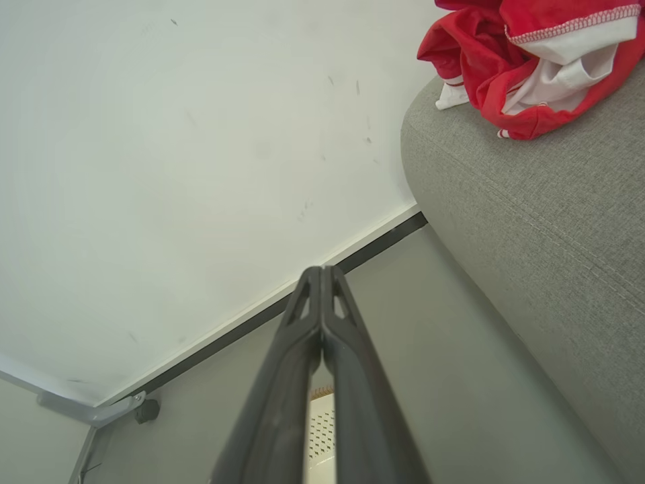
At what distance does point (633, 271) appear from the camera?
0.572ft

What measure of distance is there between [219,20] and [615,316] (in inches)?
23.93

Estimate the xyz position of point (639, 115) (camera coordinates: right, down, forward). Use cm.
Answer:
(21.1, -8.4, 20.5)

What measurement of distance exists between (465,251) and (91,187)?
0.67 m

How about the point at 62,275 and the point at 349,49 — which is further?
the point at 62,275

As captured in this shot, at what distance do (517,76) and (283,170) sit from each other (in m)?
0.47

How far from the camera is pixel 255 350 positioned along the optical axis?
2.698 feet

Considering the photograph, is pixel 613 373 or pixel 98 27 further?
pixel 98 27

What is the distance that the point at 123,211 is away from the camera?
66.4 centimetres

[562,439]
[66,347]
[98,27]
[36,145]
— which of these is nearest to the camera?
[562,439]

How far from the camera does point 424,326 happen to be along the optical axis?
59.4cm

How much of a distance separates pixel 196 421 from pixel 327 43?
862mm

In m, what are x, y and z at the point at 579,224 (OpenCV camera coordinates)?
(0.171, -0.012, 0.208)

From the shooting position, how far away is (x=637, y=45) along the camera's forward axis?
0.674 feet

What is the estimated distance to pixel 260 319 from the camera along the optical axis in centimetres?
85.9

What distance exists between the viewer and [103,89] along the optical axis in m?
0.55

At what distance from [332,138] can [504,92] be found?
410 mm

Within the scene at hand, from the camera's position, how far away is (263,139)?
619mm

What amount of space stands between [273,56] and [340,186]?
0.26 metres

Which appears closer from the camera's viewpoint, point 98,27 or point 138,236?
point 98,27

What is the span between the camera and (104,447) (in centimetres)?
91.6

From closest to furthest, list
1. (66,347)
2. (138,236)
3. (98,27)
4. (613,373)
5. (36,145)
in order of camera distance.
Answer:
(613,373) → (98,27) → (36,145) → (138,236) → (66,347)

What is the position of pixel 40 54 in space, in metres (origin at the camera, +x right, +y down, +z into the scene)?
(-0.434, -0.288, 0.513)
